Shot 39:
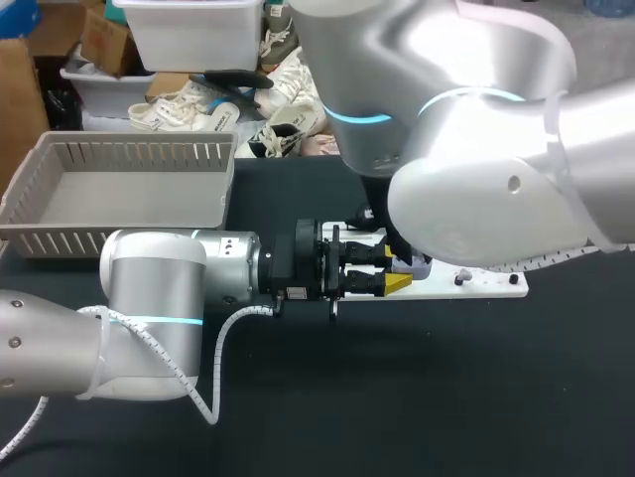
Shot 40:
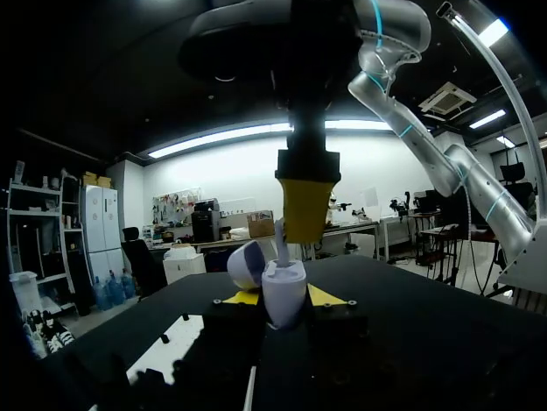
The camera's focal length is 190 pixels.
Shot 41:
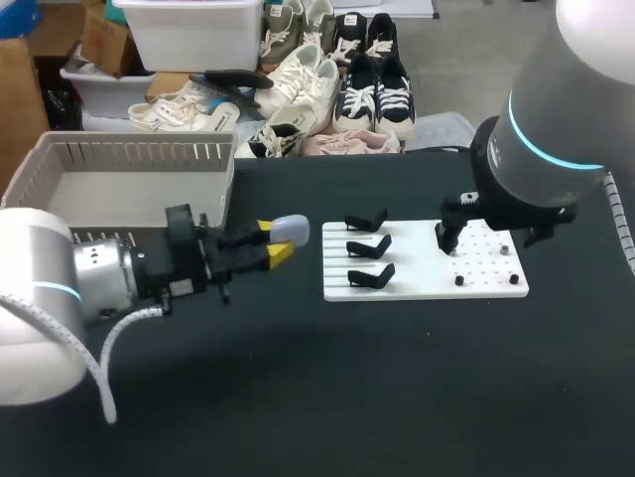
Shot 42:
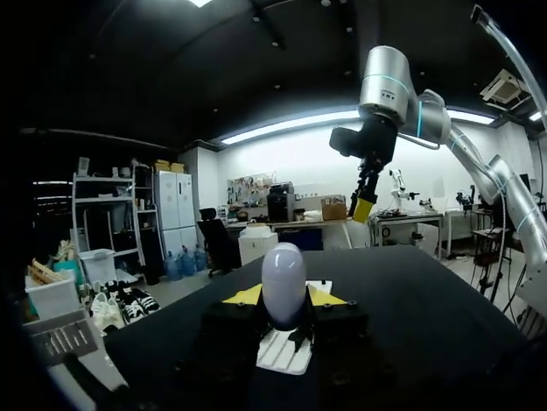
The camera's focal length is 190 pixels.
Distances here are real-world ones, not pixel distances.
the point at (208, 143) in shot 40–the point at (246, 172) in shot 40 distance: 1.02m
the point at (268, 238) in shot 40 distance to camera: 2.44m
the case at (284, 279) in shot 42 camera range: 0.09m
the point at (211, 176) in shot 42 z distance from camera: 4.10m
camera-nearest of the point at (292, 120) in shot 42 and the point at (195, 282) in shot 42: The point at (195, 282) in shot 42
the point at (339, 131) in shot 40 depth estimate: 3.30m
